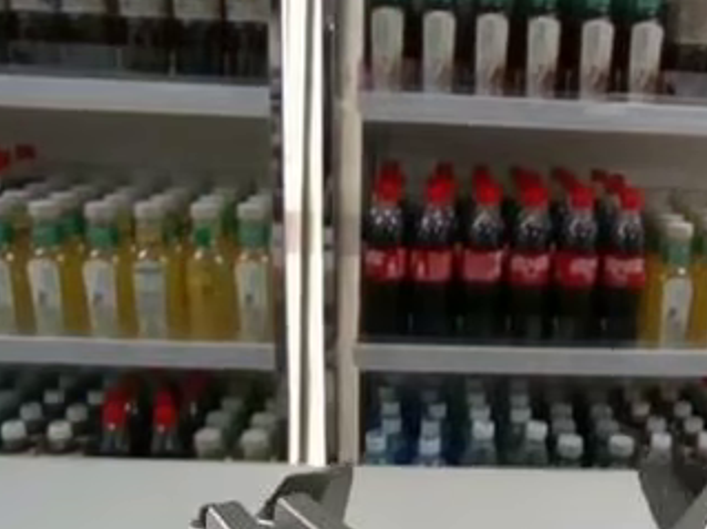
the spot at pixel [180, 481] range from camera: 527 mm
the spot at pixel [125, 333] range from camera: 1137 mm
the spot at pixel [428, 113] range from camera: 1014 mm
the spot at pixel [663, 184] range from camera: 1321 mm
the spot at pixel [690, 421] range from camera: 1107 mm
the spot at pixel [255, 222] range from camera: 1088 mm
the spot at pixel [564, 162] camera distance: 1323 mm
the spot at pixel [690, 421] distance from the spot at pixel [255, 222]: 755 mm
